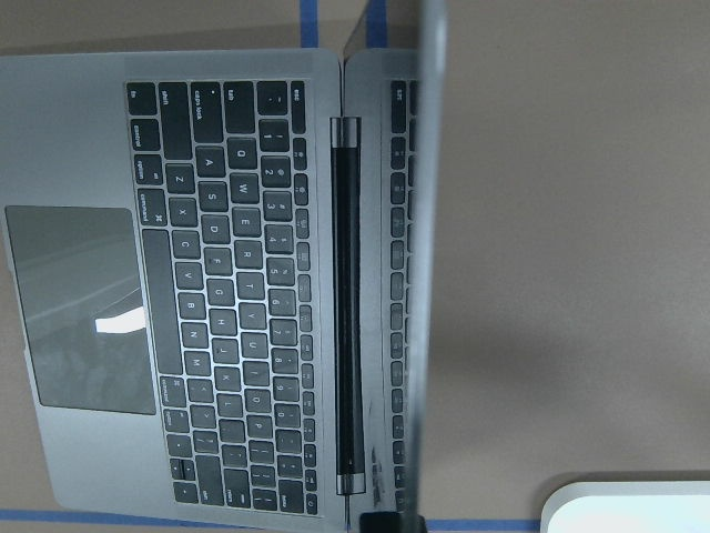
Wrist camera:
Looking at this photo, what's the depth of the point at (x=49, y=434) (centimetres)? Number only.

35.0

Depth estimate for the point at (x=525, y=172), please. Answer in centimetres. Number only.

29.3

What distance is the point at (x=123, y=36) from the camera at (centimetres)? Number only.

28.0

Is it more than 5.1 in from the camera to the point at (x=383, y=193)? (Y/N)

Y

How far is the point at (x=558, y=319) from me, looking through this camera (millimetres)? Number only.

316

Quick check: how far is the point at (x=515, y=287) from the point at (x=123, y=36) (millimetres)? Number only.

264

